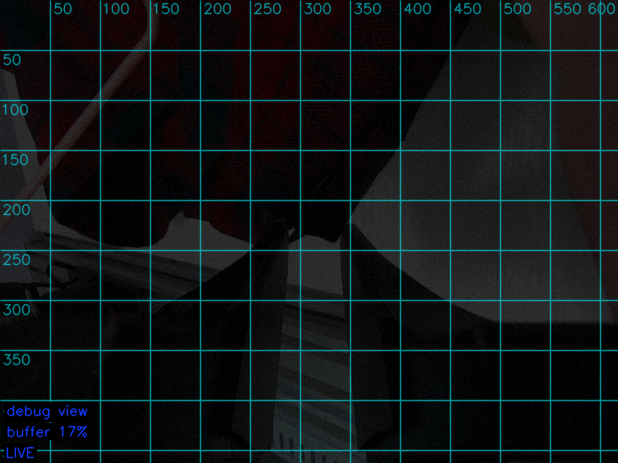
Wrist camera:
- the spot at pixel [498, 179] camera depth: 184 millimeters.
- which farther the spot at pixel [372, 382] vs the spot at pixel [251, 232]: The spot at pixel [251, 232].
